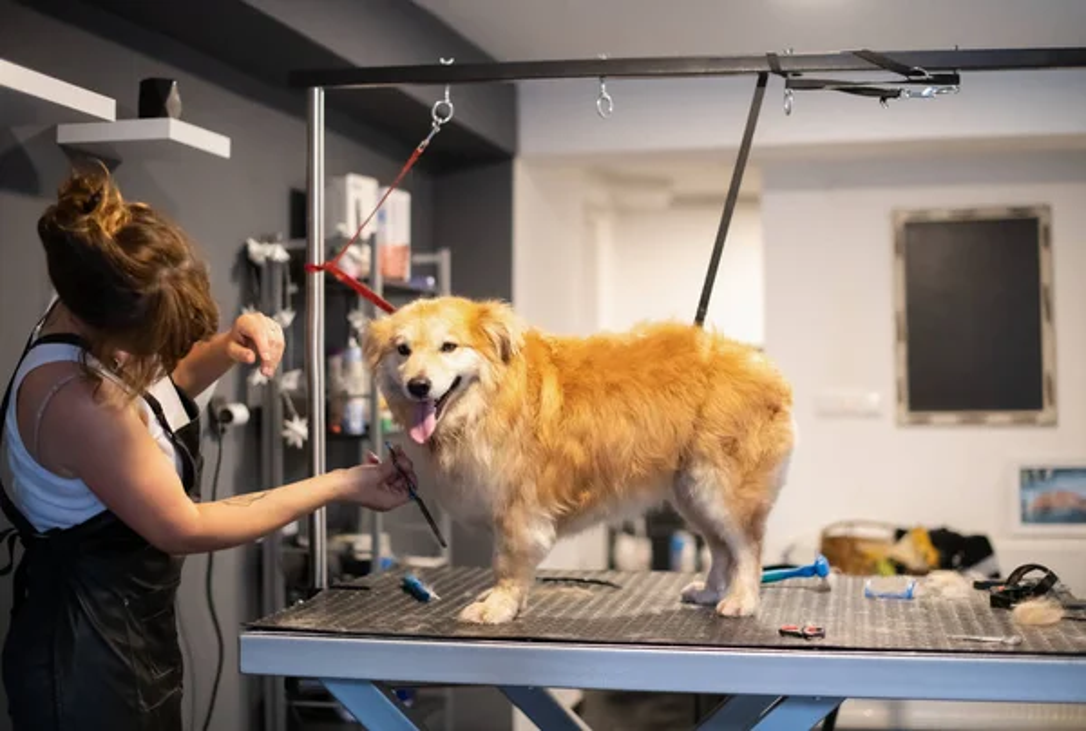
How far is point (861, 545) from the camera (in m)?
4.887
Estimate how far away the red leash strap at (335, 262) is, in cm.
221.2
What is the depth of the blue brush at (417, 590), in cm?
231.6
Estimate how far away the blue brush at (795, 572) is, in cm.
248.4
